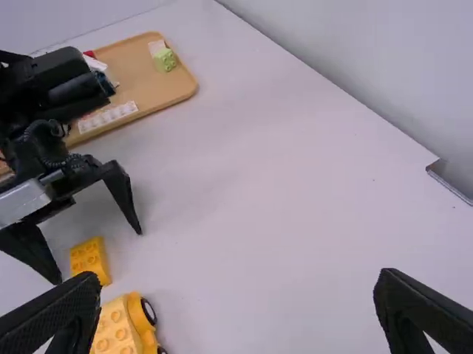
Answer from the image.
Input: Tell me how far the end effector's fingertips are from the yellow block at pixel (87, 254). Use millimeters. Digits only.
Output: 277
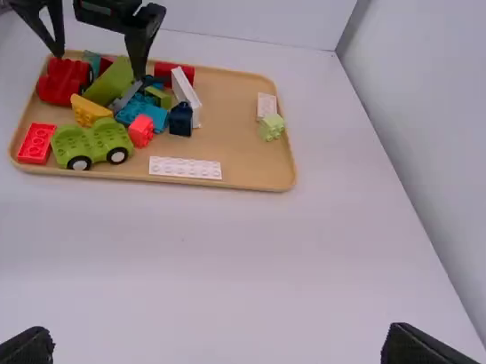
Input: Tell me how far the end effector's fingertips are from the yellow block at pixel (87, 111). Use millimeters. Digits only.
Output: 444
